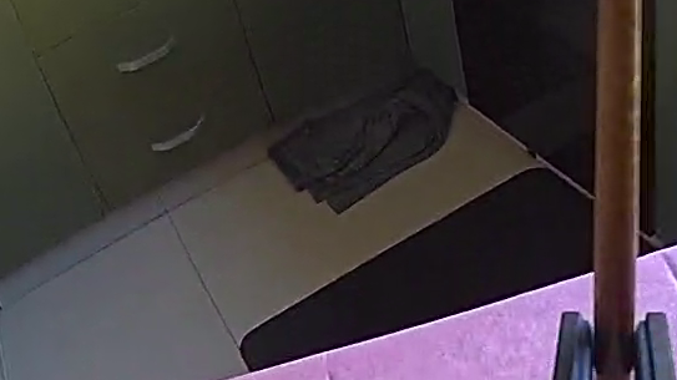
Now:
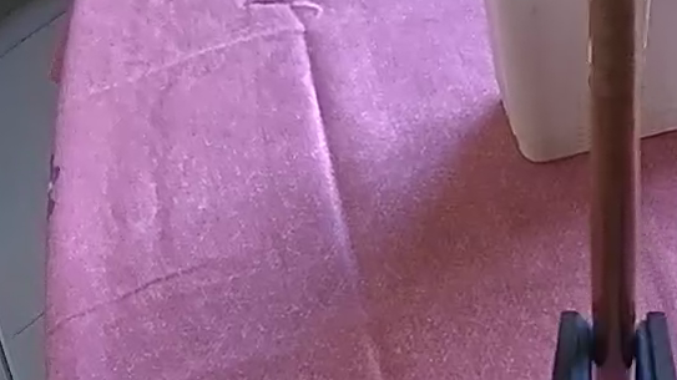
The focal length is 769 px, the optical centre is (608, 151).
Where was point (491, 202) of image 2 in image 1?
out of view
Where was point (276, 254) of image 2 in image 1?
out of view
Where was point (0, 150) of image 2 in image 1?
out of view
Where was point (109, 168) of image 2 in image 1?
out of view
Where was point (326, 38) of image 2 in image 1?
out of view
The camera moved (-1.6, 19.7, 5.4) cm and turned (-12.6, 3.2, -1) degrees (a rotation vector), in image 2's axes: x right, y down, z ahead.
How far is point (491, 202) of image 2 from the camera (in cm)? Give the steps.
Same point in image 1: out of view, so can't triangulate
Estimated depth ≈ 32.6 cm
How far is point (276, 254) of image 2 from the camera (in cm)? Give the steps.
Same point in image 1: out of view, so can't triangulate
Estimated depth ≈ 30.6 cm
